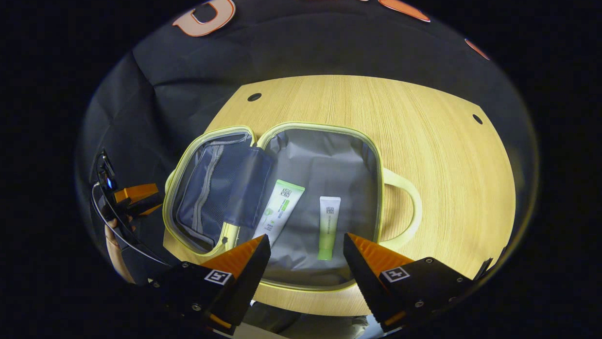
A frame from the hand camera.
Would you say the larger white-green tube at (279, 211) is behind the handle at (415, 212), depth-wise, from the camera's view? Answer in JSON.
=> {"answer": true}
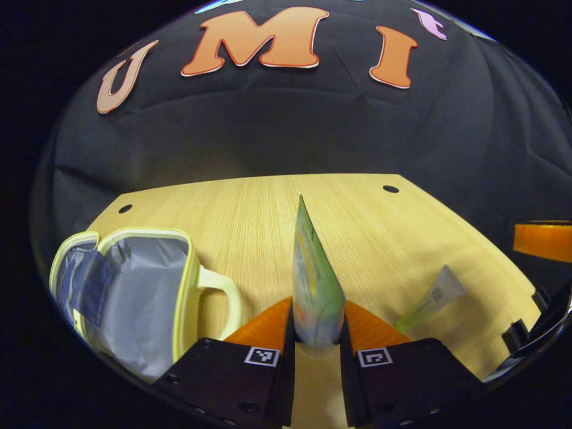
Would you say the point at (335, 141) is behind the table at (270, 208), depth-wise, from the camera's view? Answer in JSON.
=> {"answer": true}
